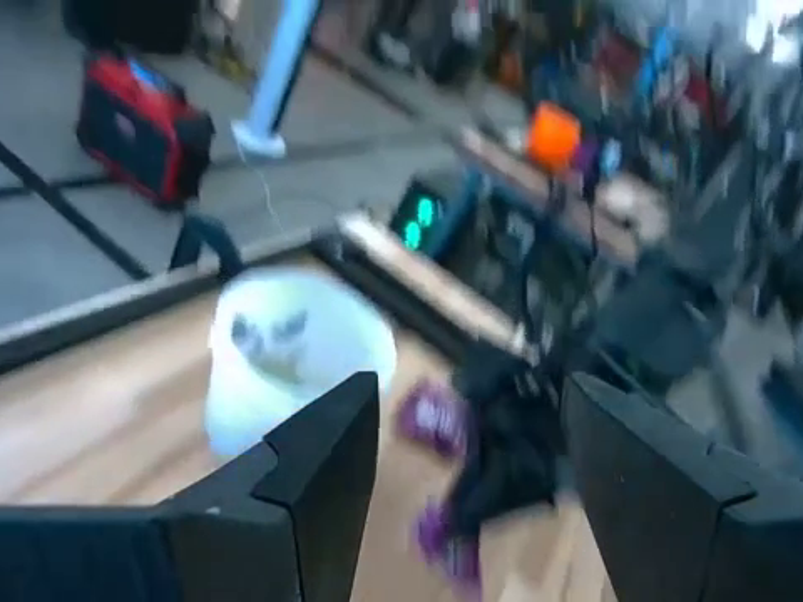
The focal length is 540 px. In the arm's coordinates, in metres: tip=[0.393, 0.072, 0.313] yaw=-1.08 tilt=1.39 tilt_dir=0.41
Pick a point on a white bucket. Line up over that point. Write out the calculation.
White bucket: at (291, 362)
Going straight down, the gripper lands: below the image
Error right in the image ≈ -0.022 m
Error up in the image ≈ 0.327 m
Image right, in the arm's axes = (cos(yaw), sin(yaw)) = (cos(-1.08), sin(-1.08)) = (0.471, -0.882)
Image up, in the arm's axes = (-sin(yaw), cos(yaw)) = (0.882, 0.471)
Move = error right × image right + error up × image up = -0.022 × (0.471, -0.882) + 0.327 × (0.882, 0.471) = (0.278, 0.173) m
Target = tip + move = (0.393, 0.072) + (0.278, 0.173) = (0.671, 0.245) m
Length of the move = √(0.278² + 0.173²) = 0.327 m
Lined up to begin with (within 0.02 m)? 0.327 ≥ 0.02, so no
